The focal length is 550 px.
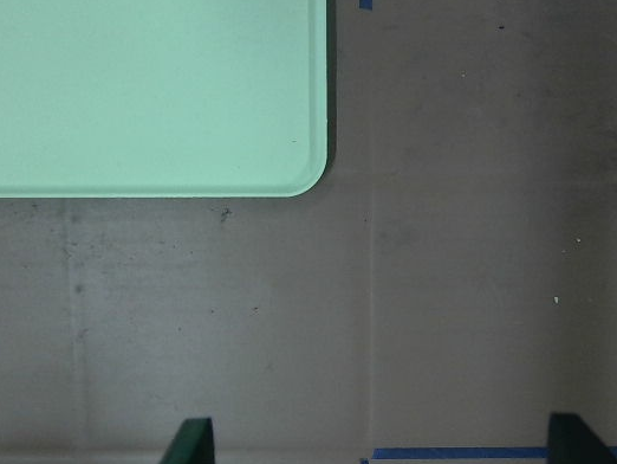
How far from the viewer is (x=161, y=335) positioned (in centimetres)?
46.3

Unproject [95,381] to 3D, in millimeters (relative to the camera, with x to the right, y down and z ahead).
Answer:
(-179, 126, 470)

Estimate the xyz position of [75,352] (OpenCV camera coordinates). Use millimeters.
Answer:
(-195, 100, 468)

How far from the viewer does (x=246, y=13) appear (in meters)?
0.433

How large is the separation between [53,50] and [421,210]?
1.039 feet

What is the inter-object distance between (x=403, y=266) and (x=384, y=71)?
0.517 feet

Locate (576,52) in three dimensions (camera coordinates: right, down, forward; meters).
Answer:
(0.212, -0.142, 0.423)

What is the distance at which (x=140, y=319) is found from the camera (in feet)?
1.518

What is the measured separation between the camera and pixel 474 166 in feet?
1.433

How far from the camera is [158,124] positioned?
0.444 m

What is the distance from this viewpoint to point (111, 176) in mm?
450

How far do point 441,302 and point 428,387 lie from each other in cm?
7.4

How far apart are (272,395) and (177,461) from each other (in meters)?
0.351

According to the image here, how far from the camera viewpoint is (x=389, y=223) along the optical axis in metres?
0.445

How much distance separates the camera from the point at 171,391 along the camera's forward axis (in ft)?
1.536

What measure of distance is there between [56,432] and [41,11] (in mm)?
345

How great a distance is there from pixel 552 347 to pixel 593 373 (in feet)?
0.139

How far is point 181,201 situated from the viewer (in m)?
0.451
